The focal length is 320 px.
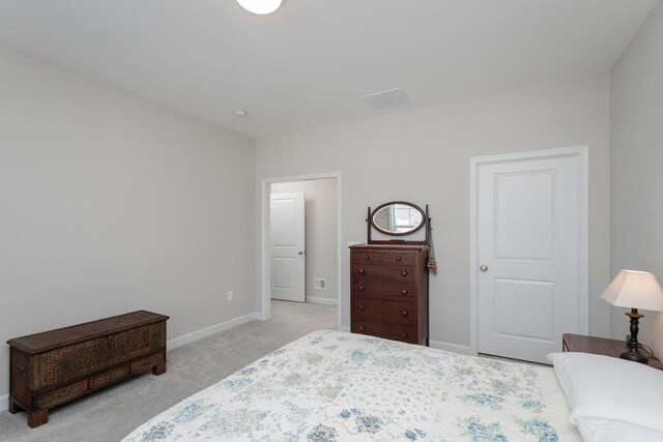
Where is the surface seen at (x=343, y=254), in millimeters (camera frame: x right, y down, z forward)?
(146, 407, 3965)

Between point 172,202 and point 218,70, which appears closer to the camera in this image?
point 218,70

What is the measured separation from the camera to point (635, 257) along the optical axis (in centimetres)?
218

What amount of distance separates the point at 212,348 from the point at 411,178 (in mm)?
2865

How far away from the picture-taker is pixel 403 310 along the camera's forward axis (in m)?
3.03

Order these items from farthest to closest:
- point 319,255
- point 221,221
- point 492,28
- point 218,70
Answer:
point 319,255 → point 221,221 → point 218,70 → point 492,28

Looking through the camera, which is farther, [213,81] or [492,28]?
[213,81]

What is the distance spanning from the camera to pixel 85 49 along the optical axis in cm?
236

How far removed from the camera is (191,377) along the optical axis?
9.37 ft

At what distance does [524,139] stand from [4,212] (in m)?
4.28

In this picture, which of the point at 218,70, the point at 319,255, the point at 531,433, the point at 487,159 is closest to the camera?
the point at 531,433

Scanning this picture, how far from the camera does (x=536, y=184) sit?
301 cm

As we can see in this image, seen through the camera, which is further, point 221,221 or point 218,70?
point 221,221

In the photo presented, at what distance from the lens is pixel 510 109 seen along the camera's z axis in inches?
121

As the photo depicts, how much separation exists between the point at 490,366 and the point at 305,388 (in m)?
0.95

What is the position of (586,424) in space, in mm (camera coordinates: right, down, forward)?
(801, 640, 1013)

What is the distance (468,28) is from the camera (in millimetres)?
2123

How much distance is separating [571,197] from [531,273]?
30.3 inches

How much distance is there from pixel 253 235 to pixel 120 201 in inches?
72.9

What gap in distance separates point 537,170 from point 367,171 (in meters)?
1.71

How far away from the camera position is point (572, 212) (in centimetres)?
287

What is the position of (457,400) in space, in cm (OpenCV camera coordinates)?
(51, 73, 131)

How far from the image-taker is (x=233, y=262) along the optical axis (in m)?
4.33
